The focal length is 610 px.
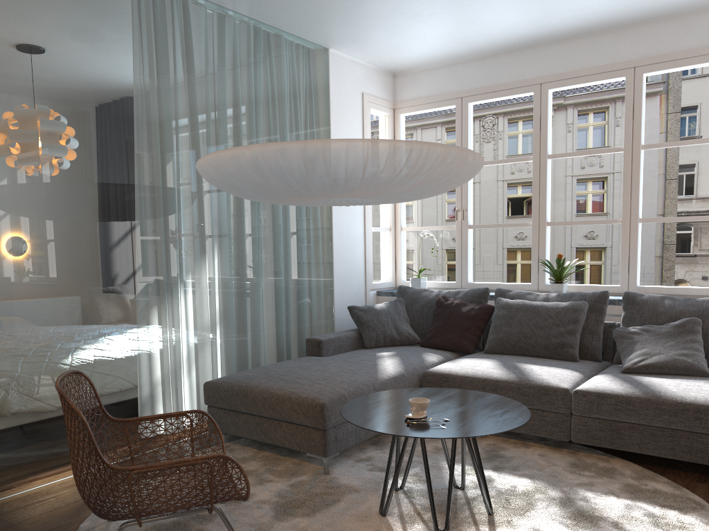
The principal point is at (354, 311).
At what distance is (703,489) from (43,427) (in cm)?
334

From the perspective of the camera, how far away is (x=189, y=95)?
12.5 feet

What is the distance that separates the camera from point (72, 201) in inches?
128

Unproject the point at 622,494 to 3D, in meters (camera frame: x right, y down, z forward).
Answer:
(1.28, 0.87, 2.93)

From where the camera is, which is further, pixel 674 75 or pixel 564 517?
pixel 674 75

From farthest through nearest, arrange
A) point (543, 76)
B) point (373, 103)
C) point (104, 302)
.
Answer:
point (373, 103) > point (543, 76) > point (104, 302)

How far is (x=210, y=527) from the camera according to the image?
2653 mm

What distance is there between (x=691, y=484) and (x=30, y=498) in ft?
10.8

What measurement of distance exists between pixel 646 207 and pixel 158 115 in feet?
189

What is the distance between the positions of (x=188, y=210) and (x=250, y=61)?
3.90ft

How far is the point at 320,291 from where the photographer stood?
493cm

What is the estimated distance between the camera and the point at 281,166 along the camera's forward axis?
2.58m

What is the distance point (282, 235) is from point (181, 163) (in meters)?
1.00

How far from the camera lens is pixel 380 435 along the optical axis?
3.91 m

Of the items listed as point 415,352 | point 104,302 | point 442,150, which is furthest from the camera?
point 415,352

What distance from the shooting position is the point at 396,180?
270 centimetres

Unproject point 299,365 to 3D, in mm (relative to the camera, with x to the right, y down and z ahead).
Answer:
(-363, 356, 4034)

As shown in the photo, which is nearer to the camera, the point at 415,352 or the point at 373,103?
the point at 415,352

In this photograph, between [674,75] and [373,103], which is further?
[674,75]

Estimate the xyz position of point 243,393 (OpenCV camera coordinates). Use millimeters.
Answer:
(-645, 478, 3551)

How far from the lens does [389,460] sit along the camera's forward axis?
110 inches

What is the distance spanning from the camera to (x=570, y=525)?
2.61 meters

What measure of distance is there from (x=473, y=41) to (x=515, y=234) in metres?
59.6
